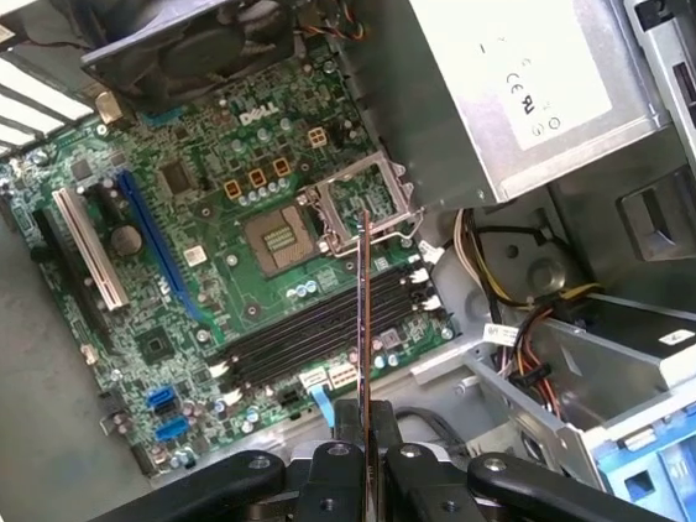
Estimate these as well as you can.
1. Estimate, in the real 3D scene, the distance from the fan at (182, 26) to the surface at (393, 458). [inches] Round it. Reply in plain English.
Straight-line distance, the fan at (182, 26) to the surface at (393, 458): 7 in.
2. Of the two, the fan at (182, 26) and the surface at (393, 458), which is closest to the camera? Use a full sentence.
Measured from the camera, the closer of the fan at (182, 26) and the surface at (393, 458) is the surface at (393, 458).
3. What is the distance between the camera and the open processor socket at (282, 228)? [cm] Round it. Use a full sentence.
From the lens, the open processor socket at (282, 228) is about 34 cm away.
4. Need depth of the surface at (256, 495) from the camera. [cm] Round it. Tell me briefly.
The depth of the surface at (256, 495) is 10 cm.
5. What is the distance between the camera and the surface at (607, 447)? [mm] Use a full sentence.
In this image, the depth of the surface at (607, 447) is roughly 215 mm.
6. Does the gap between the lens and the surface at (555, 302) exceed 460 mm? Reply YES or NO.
NO
